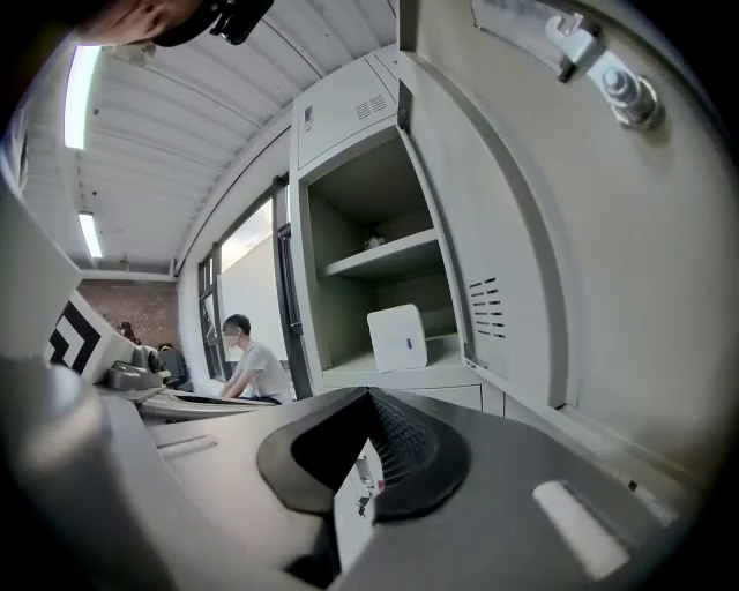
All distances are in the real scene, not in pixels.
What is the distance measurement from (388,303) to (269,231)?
155.1cm

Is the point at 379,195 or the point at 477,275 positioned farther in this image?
the point at 379,195

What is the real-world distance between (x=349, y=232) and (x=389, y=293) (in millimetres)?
268

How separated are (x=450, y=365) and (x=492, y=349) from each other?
7.1cm

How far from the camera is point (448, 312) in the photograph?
1.863 ft

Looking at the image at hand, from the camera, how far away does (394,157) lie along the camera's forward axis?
32.0 cm

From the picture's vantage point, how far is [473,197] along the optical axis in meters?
0.127

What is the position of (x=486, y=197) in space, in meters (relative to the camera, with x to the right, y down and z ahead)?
(0.089, -0.077, 0.108)

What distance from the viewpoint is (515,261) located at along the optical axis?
0.313 feet

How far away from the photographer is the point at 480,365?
16.7cm

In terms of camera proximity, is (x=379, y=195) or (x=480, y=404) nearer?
(x=480, y=404)

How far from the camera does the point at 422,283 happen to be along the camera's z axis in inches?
23.70

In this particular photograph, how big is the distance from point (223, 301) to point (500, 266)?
289.6 centimetres

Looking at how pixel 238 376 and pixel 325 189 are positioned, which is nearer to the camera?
pixel 325 189

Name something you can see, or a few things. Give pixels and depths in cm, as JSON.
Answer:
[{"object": "pack", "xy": [398, 338], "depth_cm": 24.1}]

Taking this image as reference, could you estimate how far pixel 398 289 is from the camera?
2.095 feet

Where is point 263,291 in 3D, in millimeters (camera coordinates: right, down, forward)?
(-1036, -77, 1553)

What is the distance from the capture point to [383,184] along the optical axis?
410 millimetres
